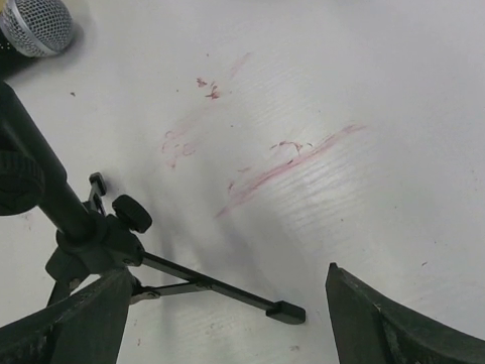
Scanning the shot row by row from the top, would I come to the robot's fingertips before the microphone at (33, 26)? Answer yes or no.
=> no
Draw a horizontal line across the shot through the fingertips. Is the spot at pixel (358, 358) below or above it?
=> below
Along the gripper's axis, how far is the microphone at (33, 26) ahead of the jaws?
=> 0.234 m
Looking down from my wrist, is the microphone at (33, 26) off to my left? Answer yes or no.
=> yes
